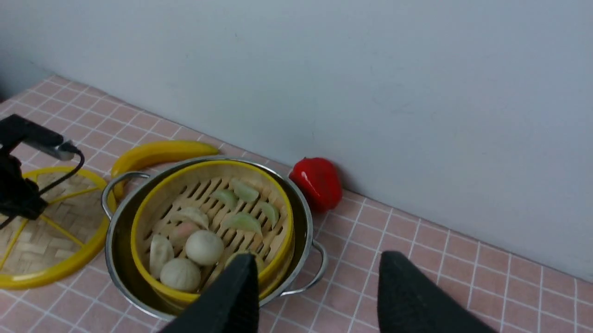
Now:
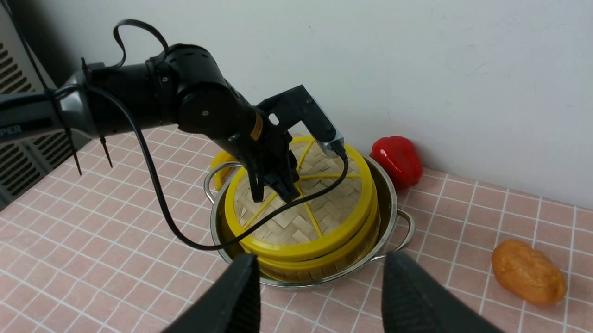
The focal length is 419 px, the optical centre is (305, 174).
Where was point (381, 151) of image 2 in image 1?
[302, 172]
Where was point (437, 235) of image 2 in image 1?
[349, 263]
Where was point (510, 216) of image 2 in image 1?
[419, 247]
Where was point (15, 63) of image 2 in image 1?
out of view
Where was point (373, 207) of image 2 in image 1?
[287, 238]
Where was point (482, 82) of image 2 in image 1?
[406, 118]
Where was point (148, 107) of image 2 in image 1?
moved
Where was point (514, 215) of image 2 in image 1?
[423, 246]
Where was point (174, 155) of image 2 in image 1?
hidden
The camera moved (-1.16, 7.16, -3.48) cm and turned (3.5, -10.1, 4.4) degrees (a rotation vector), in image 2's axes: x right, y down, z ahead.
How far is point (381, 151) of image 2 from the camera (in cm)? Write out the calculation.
Match in image 1: (302, 172)
Lens distortion: small
Without the rotation = (302, 172) rotated by (-3.5, 10.1, -4.4) degrees = (377, 195)
Disparity in y = 195 - 151 = 44 px
Pixels from centre = 195 - 174 = 21 px
Depth = (focal length * move down - pixels from centre * move ahead) / disparity = (419 * 7.16 - 21 * (-3.48)) / 44 = (3000.04 - (-73.08)) / 44 = 3073.12 / 44 = 69.8 cm
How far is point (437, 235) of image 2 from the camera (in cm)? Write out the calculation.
Match in image 1: (349, 263)
Lens distortion: small
Without the rotation = (349, 263) rotated by (-3.5, 10.1, -4.4) degrees = (435, 287)
Disparity in y = 287 - 235 = 52 px
Pixels from centre = 287 - 174 = 113 px
Depth = (focal length * move down - pixels from centre * move ahead) / disparity = (419 * 7.16 - 113 * (-3.48)) / 52 = (3000.04 - (-393.24)) / 52 = 3393.28 / 52 = 65.3 cm
